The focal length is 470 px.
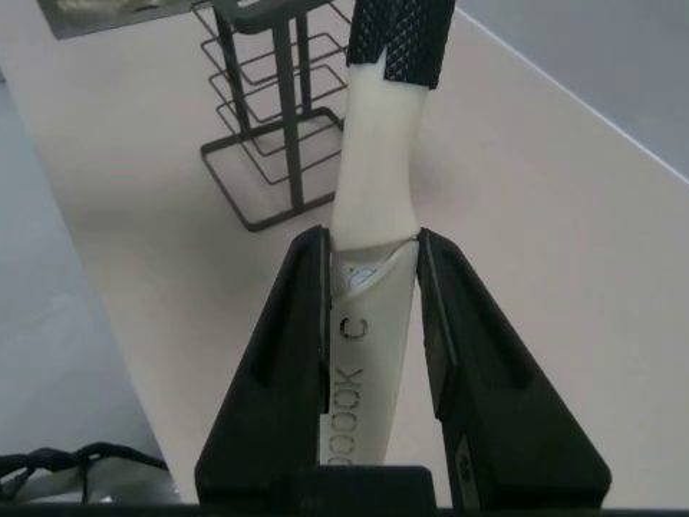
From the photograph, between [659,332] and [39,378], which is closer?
[659,332]

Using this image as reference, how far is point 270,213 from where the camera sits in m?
0.474

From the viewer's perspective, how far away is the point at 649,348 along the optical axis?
427mm

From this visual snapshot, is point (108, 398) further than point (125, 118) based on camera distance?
Yes

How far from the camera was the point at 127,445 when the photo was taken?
1.073 metres

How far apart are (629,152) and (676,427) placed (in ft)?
1.116

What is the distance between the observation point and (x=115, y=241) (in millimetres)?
433

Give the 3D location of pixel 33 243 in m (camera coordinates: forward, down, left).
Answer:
(1.384, -0.046, 0.938)

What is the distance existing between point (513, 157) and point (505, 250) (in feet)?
0.496

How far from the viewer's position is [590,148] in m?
0.582

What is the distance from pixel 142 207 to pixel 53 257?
1.117 m

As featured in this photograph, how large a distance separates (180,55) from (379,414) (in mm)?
635

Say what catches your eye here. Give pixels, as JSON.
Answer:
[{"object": "white utensil", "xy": [375, 216]}]

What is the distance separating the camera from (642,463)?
365 mm

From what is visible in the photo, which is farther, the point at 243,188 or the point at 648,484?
the point at 243,188

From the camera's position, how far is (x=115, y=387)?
1156 mm

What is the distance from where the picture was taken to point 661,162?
0.563m

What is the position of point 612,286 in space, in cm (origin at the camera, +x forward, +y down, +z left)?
(46.6, 2.8, -26.5)
